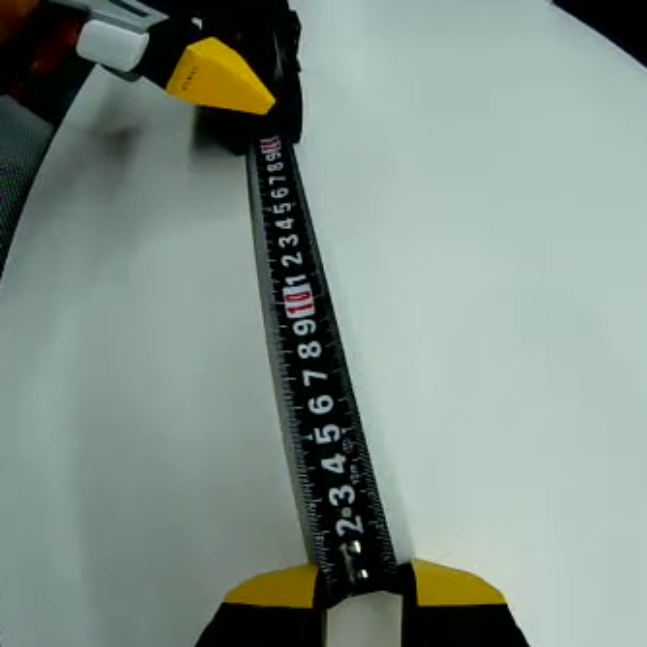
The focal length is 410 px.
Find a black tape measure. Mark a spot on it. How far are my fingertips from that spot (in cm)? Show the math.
Where the fingertips would meet: pixel (377, 547), depth ≈ 12.5 cm
Black tape measure: pixel (328, 450), depth ≈ 11.8 cm
Forward = object depth - fingertip depth = 11.8 - 12.5 = -0.7 cm
Right of the fingertips ≈ -1.5 cm
Down from the fingertips ≈ -3.5 cm
Total distance = √(forward² + right² + down²) = √((-0.7)² + (-1.5)² + (-3.5)²) = 3.9 cm
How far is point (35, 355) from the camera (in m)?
0.153
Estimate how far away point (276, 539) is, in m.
0.128
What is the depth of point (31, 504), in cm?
12.7
